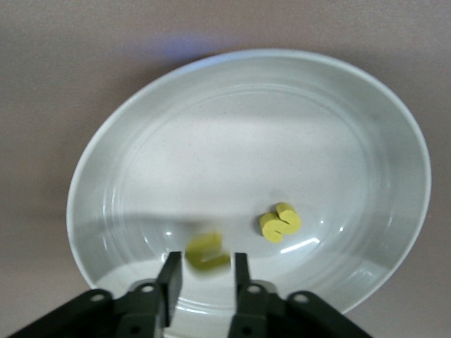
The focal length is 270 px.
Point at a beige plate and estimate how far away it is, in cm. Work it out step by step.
Pixel: (352, 127)
Opposite edges: (78, 164), (430, 190)
Size in pixels = sqrt((430 - 78)**2 + (190 - 164)**2) = 353 px
Physical size ~ 18.1 cm
Distance from the camera = focal length * physical size / size in pixels = 270 * 18.1 / 353 = 13.8 cm
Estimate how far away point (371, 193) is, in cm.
16.9
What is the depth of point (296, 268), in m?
0.20
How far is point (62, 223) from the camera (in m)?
0.17
